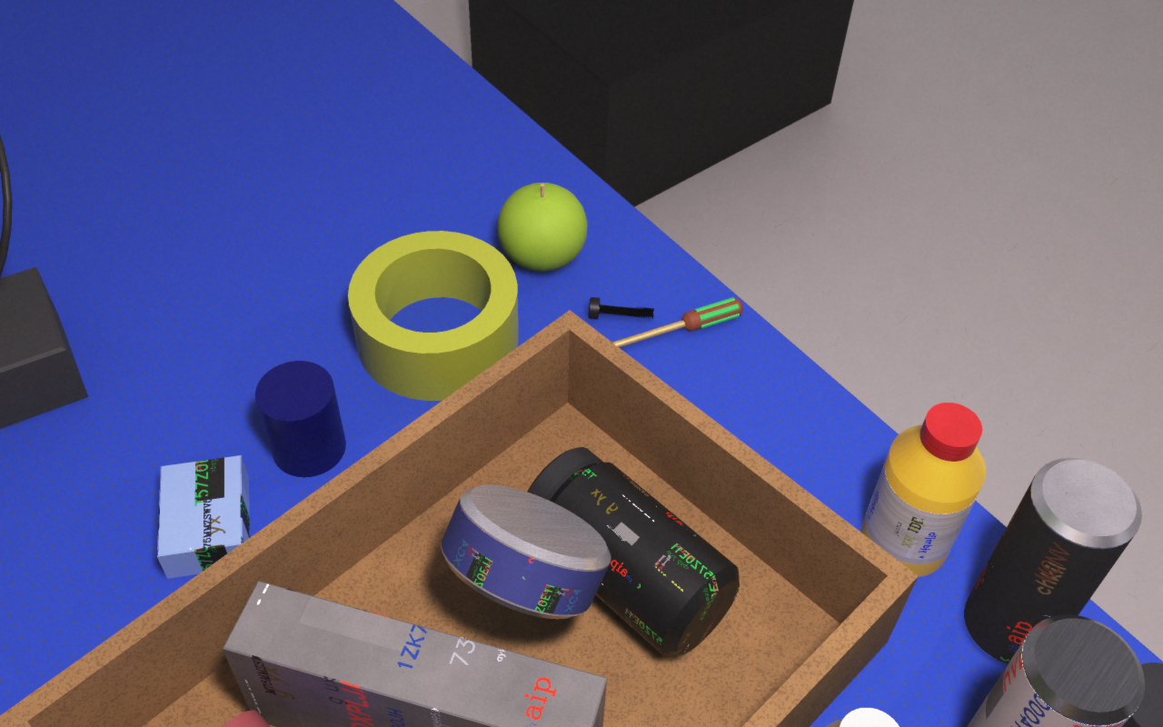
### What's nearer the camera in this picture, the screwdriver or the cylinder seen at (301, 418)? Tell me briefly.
The cylinder, by the look of it.

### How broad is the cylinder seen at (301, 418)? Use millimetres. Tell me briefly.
roughly 45 mm

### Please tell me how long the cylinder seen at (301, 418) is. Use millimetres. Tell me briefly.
I'd guess 72 mm.

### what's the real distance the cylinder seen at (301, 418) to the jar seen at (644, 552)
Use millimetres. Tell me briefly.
roughly 219 mm

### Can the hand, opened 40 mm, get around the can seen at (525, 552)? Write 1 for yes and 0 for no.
0

